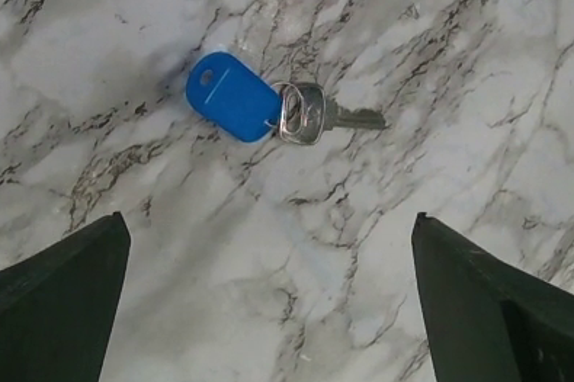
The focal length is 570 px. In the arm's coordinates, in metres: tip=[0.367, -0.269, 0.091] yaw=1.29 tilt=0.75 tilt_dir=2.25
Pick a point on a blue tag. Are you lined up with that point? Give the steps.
Blue tag: pixel (225, 92)
Spot straight below the gripper: (183, 164)
Error right in the picture ≈ 0.012 m
Error up in the picture ≈ 0.028 m
Picture right, in the arm's axes = (cos(yaw), sin(yaw)) = (cos(1.29), sin(1.29)) = (0.277, 0.961)
Picture up, in the arm's axes = (-sin(yaw), cos(yaw)) = (-0.961, 0.277)
Move = error right × picture right + error up × picture up = 0.012 × (0.277, 0.961) + 0.028 × (-0.961, 0.277) = (-0.024, 0.019) m
Target = tip + move = (0.367, -0.269) + (-0.024, 0.019) = (0.343, -0.250) m
Length of the move = √((-0.024)² + 0.019²) = 0.031 m
Lined up (within 0.02 m)? 0.031 ≥ 0.02, so no
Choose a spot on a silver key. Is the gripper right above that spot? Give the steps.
Silver key: pixel (310, 114)
Spot straight below the gripper: (183, 164)
Error right in the picture ≈ 0.052 m
Error up in the picture ≈ 0.015 m
Picture right, in the arm's axes = (cos(yaw), sin(yaw)) = (cos(1.29), sin(1.29)) = (0.277, 0.961)
Picture up, in the arm's axes = (-sin(yaw), cos(yaw)) = (-0.961, 0.277)
Move = error right × picture right + error up × picture up = 0.052 × (0.277, 0.961) + 0.015 × (-0.961, 0.277) = (0.000, 0.054) m
Target = tip + move = (0.367, -0.269) + (0.000, 0.054) = (0.367, -0.215) m
Length of the move = √(0.000² + 0.054²) = 0.054 m
Lined up (within 0.02 m)? 0.054 ≥ 0.02, so no
